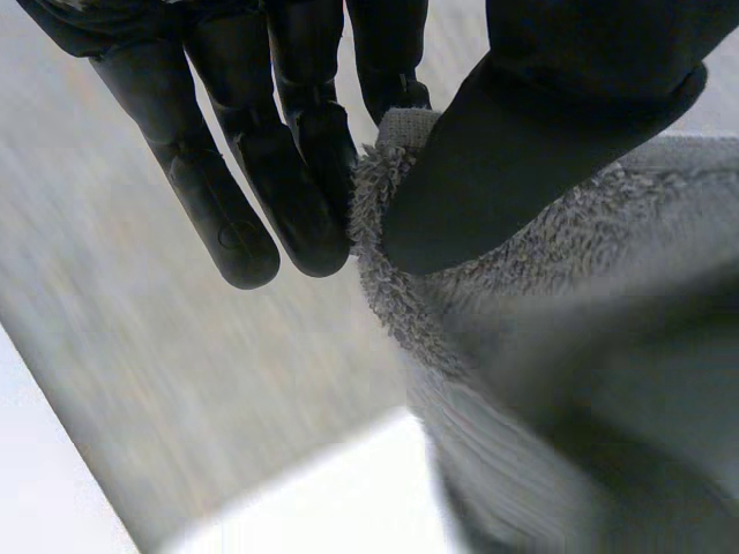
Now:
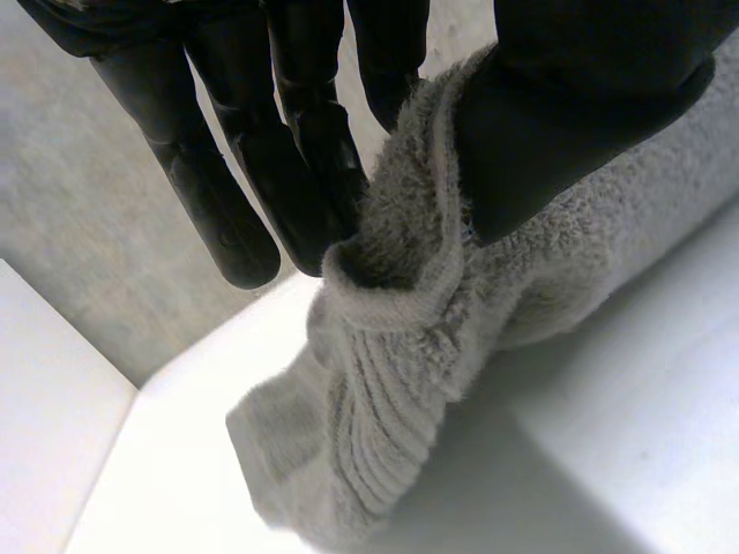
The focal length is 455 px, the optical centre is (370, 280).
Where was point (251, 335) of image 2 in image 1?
[287, 523]
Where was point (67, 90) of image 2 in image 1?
[149, 234]
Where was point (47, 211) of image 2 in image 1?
[100, 349]
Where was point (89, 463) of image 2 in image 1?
out of view
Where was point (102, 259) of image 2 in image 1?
[142, 403]
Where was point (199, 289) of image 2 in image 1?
[237, 447]
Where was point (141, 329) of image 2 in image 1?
[165, 487]
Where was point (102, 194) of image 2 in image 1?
[157, 336]
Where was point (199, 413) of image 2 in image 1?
out of view
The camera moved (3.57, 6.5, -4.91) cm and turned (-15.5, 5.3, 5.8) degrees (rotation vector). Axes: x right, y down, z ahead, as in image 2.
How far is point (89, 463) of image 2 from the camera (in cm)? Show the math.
In image 1: out of view, so can't triangulate
Depth by eye ≈ 49.9 cm
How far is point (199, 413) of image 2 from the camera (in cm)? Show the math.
In image 1: out of view, so can't triangulate
Depth by eye ≈ 47.0 cm
